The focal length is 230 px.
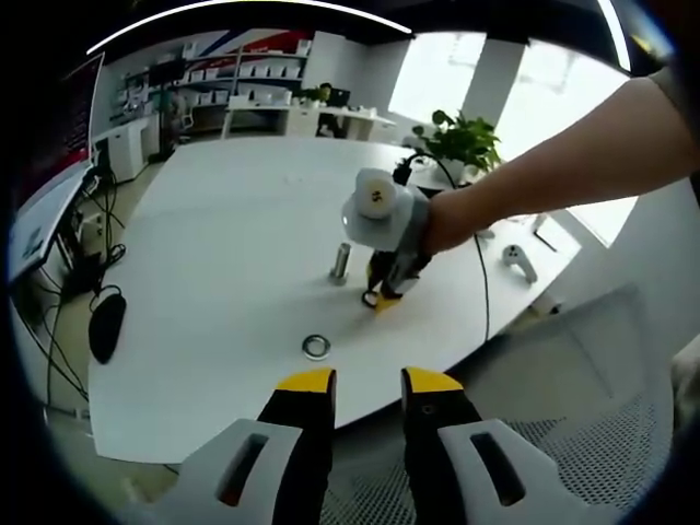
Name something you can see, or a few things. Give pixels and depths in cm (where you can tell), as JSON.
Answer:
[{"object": "mesh chair", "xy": [569, 438]}, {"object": "white round table", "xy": [219, 241], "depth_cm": 36.4}, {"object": "stud", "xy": [340, 263], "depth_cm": 33.8}]

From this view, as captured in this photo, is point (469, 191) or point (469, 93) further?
point (469, 93)

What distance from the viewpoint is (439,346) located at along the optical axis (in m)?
0.319

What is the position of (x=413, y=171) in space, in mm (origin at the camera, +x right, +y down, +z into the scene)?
(219, -432, 967)

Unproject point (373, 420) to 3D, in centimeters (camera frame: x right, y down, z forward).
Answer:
(0.9, 17.5, 22.4)

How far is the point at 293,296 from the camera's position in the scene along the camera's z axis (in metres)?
0.323

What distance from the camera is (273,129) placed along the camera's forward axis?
390.3 centimetres

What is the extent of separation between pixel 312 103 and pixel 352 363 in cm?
342.4

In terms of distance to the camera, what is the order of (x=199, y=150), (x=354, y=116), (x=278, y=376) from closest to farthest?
(x=278, y=376)
(x=199, y=150)
(x=354, y=116)

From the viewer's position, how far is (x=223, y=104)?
10.240ft

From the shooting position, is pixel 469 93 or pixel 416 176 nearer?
pixel 416 176

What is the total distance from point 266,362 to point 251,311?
0.079 metres

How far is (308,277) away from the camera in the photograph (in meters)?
0.359

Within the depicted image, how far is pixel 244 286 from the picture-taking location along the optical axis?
1.023ft

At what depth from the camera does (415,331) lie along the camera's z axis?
330mm

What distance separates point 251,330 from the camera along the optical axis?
265 mm

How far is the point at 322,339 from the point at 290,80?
5.261m

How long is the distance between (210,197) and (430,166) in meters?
1.057
